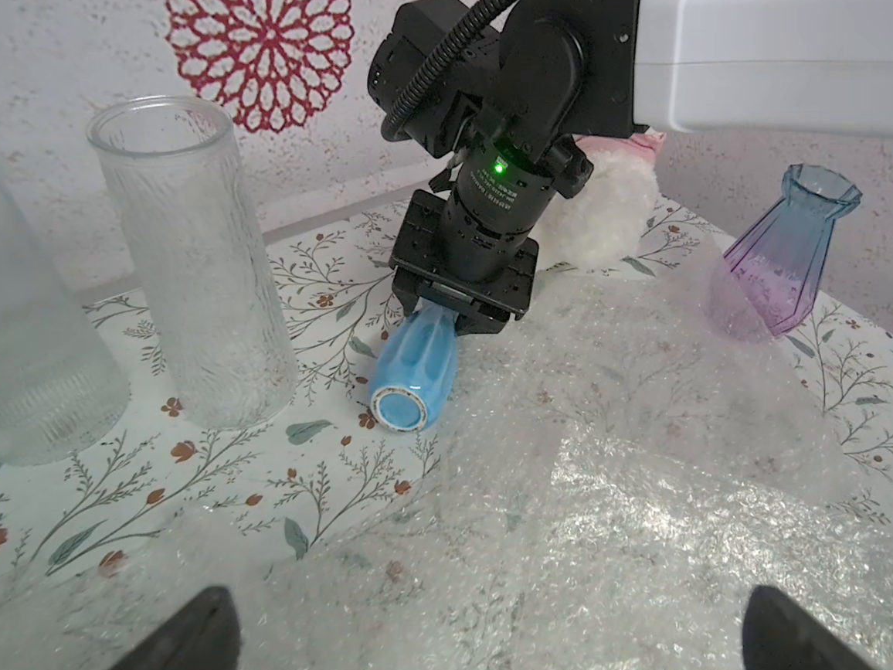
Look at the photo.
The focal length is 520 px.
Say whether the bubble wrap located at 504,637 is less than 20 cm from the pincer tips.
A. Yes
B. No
B. No
